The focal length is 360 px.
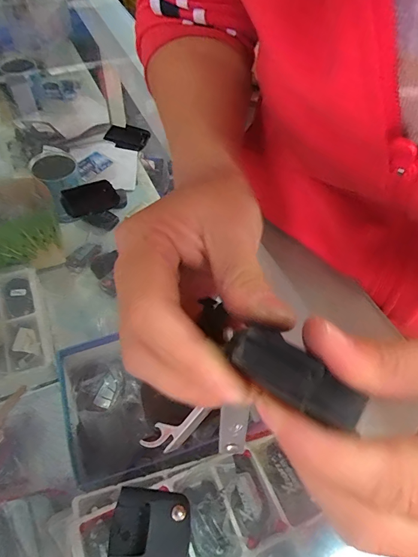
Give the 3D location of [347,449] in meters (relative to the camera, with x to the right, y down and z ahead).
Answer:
(0.035, 0.043, 0.091)

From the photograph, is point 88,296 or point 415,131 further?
point 88,296

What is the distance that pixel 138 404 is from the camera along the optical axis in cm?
47.8

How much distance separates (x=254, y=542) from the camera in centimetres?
32.1

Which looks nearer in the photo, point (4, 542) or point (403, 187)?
point (403, 187)

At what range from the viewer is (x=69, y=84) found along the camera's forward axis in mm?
943

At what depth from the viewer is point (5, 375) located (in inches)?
17.72

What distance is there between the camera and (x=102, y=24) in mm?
733

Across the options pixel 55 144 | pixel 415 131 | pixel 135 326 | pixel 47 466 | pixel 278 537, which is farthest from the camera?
pixel 55 144

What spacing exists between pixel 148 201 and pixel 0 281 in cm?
34.4

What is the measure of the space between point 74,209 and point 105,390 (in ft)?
0.90

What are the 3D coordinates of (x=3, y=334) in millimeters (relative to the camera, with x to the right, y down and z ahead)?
(-273, 75, 479)

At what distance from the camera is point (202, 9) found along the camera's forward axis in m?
0.25

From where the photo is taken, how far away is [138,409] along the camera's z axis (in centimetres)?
47.4

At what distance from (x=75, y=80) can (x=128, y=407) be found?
86.9cm

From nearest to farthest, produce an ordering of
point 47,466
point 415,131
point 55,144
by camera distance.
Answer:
point 415,131, point 47,466, point 55,144

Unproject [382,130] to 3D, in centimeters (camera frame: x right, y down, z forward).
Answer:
(6.7, -5.7, 14.3)

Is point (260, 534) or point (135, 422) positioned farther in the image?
point (135, 422)

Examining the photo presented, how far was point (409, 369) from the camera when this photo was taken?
10.3cm

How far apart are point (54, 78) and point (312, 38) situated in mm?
1013

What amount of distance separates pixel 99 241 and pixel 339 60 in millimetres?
597

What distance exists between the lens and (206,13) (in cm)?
25.5

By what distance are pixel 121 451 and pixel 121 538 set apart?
0.988ft
